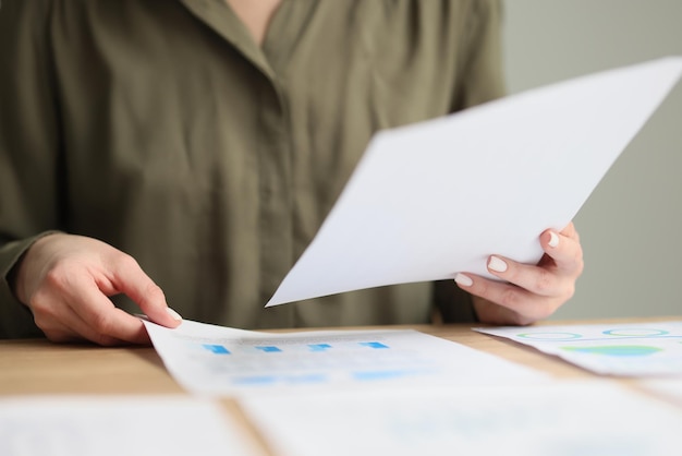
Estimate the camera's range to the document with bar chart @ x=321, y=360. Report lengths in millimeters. 774 mm.
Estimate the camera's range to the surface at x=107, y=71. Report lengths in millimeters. 1152 mm.
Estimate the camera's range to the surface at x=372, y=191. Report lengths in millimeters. 761 mm.
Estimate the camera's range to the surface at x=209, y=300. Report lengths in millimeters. 1155 mm.
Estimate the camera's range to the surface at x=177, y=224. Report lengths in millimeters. 1146 mm.
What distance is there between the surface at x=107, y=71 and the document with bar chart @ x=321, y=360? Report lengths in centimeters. 50.8 cm.
